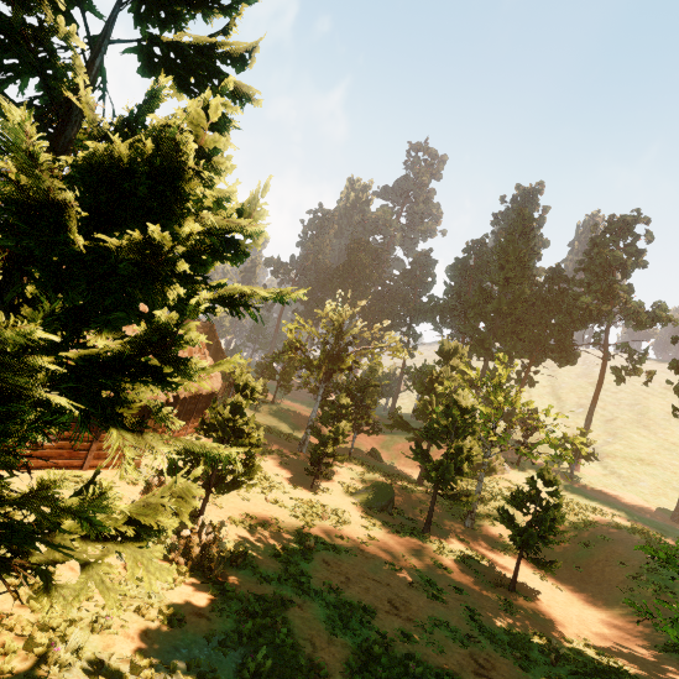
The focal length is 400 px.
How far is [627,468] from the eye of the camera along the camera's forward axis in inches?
1891

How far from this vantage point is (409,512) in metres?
27.3

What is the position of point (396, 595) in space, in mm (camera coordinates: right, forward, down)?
(2130, 15172, 9647)

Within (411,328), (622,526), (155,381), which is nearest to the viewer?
(155,381)

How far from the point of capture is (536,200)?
65234mm

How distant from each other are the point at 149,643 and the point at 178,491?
5.47 m

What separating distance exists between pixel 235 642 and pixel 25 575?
7.45 metres

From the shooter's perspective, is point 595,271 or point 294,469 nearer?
point 294,469

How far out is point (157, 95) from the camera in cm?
319

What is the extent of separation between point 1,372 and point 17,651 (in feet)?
26.1

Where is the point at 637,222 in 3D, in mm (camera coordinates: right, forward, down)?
(33632, 44853, -13316)

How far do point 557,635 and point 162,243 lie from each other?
2137cm

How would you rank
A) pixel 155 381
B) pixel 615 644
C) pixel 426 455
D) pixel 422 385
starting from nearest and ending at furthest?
1. pixel 155 381
2. pixel 615 644
3. pixel 426 455
4. pixel 422 385

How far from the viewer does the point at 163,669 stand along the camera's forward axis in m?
8.35

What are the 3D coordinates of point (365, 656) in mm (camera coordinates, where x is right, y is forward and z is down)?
(699, 11031, 8657)

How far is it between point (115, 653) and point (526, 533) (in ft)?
55.8

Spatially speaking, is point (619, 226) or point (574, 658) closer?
point (574, 658)

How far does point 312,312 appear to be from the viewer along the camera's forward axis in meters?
72.3

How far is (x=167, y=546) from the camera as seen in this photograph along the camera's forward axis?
13174 mm

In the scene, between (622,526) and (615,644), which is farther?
(622,526)

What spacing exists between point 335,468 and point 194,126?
101ft

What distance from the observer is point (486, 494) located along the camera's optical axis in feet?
107

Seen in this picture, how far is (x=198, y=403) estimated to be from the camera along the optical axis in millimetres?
26813
